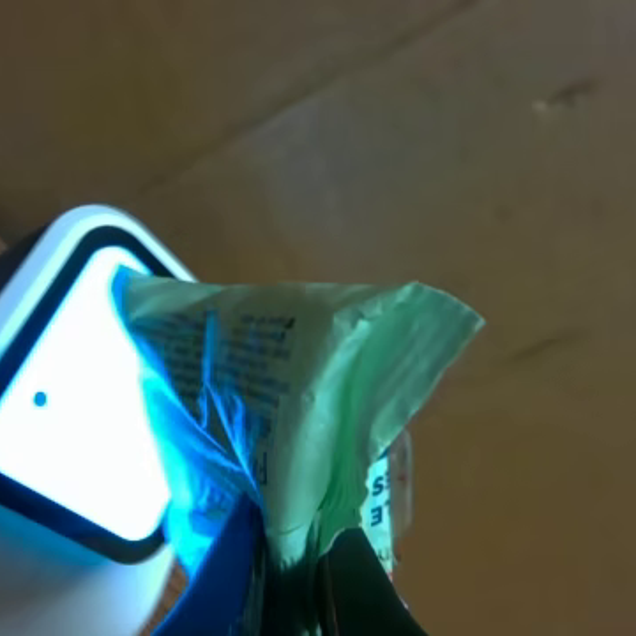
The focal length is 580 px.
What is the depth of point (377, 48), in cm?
20.3
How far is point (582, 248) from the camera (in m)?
0.229
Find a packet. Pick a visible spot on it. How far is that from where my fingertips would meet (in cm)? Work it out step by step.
Where the fingertips would meet: at (299, 525), depth ≈ 9.5 cm
Packet: at (292, 370), depth ≈ 8.5 cm
Ahead = object depth - fingertip depth = 8.5 - 9.5 = -1.0 cm
Right of the fingertips ≈ -0.1 cm
Down from the fingertips ≈ -2.7 cm
Straight-line distance = sqrt(ahead^2 + right^2 + down^2) = sqrt((-1.0)^2 + (-0.1)^2 + (-2.7)^2) = 2.9 cm
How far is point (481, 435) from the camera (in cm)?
28.6
